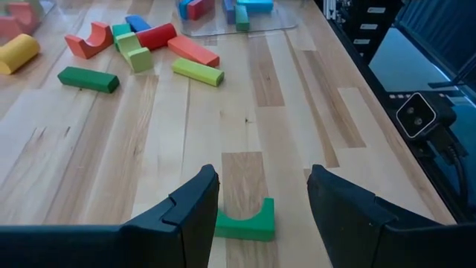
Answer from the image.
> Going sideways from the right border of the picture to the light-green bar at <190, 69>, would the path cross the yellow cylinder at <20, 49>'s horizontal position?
No
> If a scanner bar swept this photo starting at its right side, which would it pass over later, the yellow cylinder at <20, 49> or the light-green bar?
The yellow cylinder
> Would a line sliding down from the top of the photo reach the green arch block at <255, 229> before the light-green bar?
No
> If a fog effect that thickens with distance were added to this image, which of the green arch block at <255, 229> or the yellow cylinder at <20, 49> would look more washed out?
The yellow cylinder
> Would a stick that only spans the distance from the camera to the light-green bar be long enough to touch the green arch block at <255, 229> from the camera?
Yes
